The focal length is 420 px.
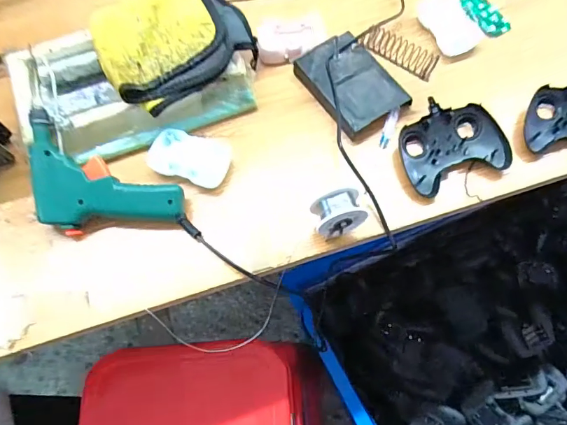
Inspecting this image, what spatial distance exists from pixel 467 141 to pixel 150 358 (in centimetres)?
53.0

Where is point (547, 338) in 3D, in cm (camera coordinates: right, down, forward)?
(53.1, 25.4, 76.8)

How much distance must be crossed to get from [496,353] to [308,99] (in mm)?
603

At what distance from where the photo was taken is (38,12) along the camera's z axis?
674 millimetres

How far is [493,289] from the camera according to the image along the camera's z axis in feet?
2.690

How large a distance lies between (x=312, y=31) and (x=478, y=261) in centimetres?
58.3

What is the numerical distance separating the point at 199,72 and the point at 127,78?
7.6 centimetres

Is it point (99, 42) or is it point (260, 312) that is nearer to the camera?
point (99, 42)

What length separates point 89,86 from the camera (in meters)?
0.544

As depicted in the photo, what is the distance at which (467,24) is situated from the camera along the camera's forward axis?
557 millimetres

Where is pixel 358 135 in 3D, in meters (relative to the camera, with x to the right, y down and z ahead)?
(0.090, -0.088, 0.502)

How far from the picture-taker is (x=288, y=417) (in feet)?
1.882

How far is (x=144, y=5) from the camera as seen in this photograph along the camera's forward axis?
517mm

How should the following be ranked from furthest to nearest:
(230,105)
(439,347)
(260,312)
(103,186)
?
(260,312), (439,347), (230,105), (103,186)

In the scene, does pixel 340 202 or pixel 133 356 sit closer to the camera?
pixel 340 202

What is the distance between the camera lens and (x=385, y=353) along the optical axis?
781 millimetres

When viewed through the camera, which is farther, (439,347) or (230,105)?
(439,347)

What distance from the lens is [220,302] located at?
1172 mm

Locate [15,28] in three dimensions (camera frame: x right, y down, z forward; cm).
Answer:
(-38.8, -26.3, 68.6)

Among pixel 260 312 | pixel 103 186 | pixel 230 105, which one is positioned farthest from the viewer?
pixel 260 312

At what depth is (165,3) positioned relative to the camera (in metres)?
0.520

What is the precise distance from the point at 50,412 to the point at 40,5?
78.8 cm

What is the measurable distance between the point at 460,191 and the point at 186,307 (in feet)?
3.012
